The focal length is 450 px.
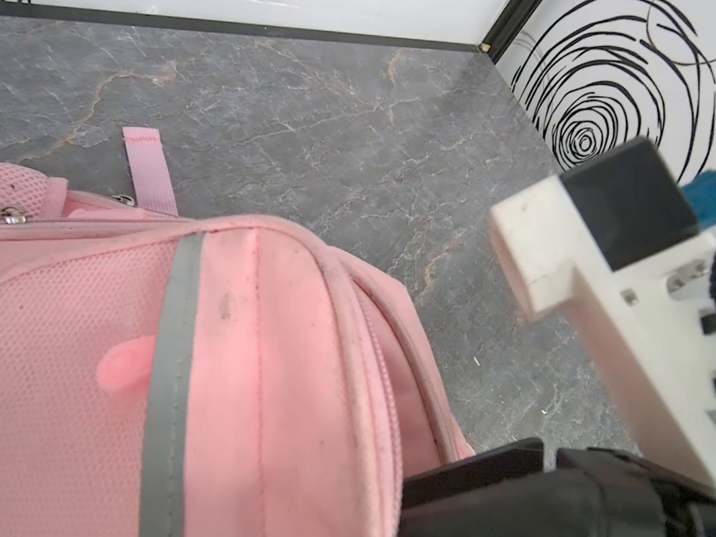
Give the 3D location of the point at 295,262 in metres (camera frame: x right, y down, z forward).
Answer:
(-0.017, -0.001, 0.126)

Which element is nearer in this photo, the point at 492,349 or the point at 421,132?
the point at 492,349

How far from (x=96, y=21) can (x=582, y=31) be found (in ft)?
2.027

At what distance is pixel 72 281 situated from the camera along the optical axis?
16.3cm

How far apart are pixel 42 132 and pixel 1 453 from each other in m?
0.272

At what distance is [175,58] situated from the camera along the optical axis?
0.435m

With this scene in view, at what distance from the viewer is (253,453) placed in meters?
0.110

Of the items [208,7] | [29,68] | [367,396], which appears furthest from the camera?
[208,7]

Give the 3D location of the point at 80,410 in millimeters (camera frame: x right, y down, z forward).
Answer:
(-88, 43, 144)

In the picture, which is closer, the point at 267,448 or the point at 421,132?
the point at 267,448

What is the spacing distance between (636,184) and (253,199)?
0.322 m

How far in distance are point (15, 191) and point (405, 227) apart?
30.8cm

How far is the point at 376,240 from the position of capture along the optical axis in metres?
0.429

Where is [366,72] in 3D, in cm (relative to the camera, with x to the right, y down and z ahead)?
(1.2, -21.2, 55.7)

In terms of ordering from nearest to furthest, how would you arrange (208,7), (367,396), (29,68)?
1. (367,396)
2. (29,68)
3. (208,7)

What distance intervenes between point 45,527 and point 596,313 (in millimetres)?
167

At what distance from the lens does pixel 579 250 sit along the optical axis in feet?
0.374

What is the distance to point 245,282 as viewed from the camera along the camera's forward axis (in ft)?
0.425

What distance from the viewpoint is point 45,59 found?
376 mm

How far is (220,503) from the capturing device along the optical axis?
0.105 meters

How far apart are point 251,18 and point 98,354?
47.3 cm

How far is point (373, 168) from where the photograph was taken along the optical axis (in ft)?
1.573

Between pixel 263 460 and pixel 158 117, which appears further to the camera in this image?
pixel 158 117
